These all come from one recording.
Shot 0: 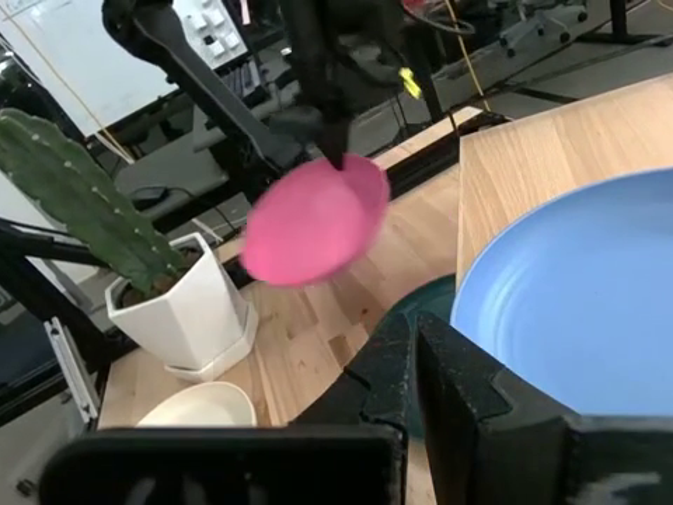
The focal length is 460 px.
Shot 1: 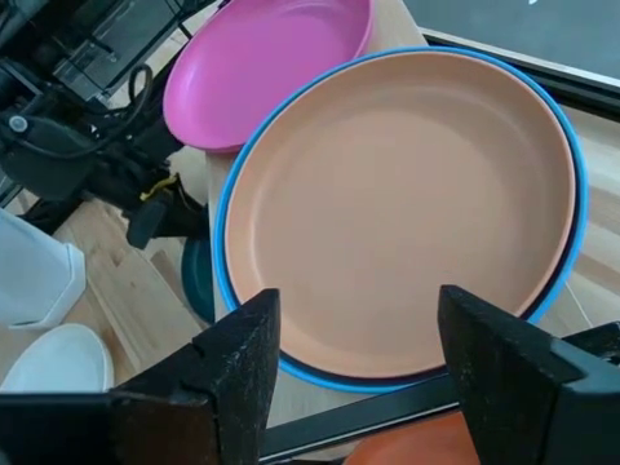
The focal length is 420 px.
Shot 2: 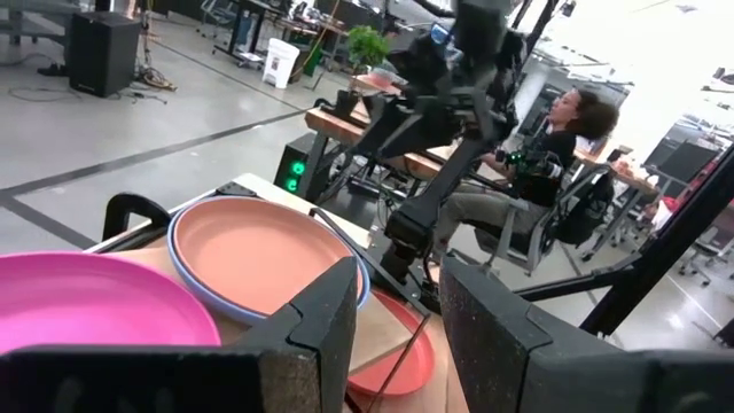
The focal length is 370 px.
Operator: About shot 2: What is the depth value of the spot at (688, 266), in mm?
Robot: 5193 mm
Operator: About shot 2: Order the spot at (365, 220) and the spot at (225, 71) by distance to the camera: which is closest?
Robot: the spot at (365, 220)
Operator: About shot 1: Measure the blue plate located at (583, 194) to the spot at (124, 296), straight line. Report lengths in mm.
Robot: 524 mm
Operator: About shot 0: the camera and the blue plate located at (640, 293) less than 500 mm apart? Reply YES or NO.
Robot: YES
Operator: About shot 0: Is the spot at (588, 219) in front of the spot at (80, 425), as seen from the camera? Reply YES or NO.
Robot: YES
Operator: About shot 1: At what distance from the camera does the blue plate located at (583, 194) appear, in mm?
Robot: 176 mm
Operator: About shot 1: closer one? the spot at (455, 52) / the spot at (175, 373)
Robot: the spot at (175, 373)
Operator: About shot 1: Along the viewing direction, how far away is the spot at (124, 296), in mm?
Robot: 545 mm
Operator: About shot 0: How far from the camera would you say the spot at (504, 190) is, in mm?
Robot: 357 mm
